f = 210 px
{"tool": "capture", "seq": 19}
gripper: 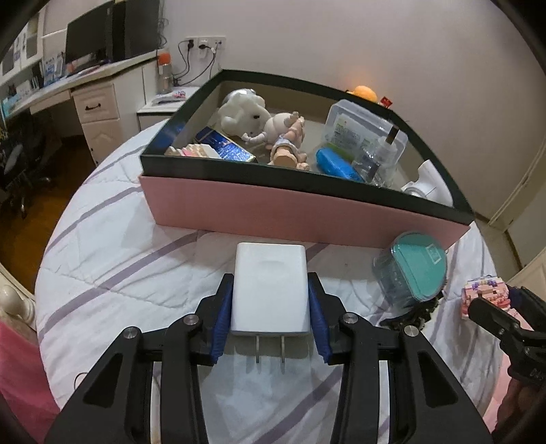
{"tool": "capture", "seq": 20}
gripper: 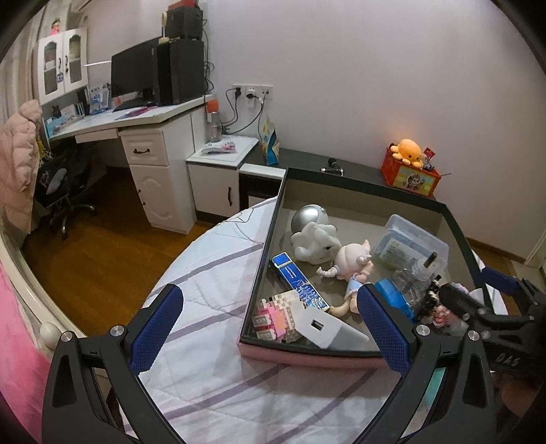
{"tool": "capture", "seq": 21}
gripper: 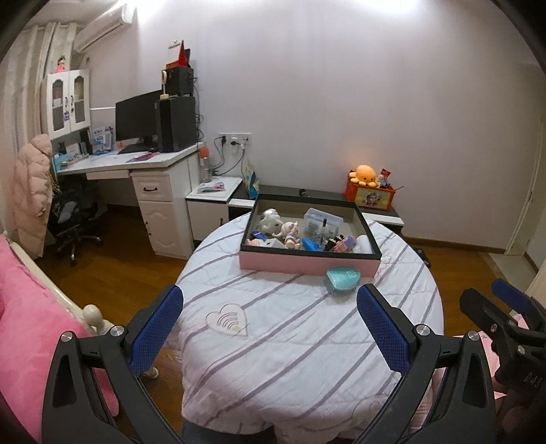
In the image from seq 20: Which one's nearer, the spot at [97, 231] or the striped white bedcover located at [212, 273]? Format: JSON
{"estimate": "striped white bedcover located at [212, 273]"}
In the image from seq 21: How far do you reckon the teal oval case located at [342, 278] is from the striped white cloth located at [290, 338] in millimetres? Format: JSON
{"estimate_mm": 146}
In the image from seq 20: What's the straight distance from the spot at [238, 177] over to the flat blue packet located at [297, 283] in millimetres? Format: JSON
{"estimate_mm": 913}
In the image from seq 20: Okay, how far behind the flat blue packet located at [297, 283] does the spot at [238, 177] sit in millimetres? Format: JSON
{"estimate_mm": 844}
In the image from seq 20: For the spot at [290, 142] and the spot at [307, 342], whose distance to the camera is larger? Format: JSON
{"estimate": "spot at [290, 142]"}
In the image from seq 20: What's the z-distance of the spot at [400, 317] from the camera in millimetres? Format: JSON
{"estimate_mm": 72}
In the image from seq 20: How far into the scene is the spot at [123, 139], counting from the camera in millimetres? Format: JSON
{"estimate_mm": 823}
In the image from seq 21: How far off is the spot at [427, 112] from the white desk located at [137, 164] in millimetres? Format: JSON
{"estimate_mm": 2073}
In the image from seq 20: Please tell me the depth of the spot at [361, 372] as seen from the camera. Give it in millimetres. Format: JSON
{"estimate_mm": 145}
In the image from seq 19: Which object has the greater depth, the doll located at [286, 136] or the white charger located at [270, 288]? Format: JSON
{"estimate": "doll"}
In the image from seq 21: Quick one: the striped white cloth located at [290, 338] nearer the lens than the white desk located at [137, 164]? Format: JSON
{"estimate": true}
